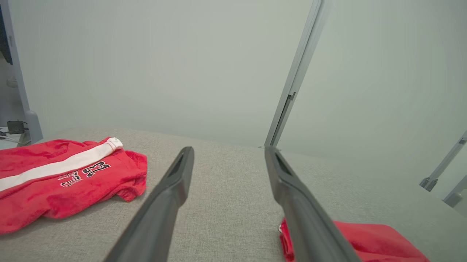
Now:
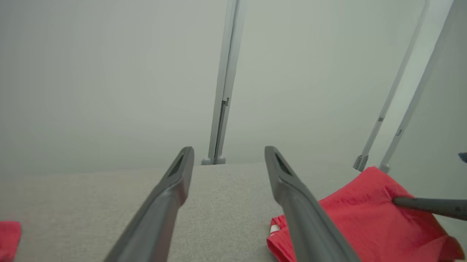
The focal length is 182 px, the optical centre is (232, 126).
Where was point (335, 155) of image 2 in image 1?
[398, 171]
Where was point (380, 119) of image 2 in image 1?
[461, 141]
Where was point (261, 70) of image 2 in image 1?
[332, 69]
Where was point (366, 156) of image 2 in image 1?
[435, 180]
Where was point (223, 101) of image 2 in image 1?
[289, 95]
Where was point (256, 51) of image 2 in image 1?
[332, 50]
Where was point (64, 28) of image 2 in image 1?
[173, 18]
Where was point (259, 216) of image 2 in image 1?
[320, 196]
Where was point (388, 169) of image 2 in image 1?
[459, 199]
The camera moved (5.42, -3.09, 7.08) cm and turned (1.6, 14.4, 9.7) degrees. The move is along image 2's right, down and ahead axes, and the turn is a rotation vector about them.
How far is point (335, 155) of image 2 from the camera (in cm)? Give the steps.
Match in image 1: (398, 171)
Lens distortion: too large to triangulate
Depth ≈ 106.1 cm
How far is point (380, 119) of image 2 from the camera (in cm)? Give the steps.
Match in image 1: (461, 141)
Lens distortion: too large to triangulate
Depth ≈ 106.8 cm
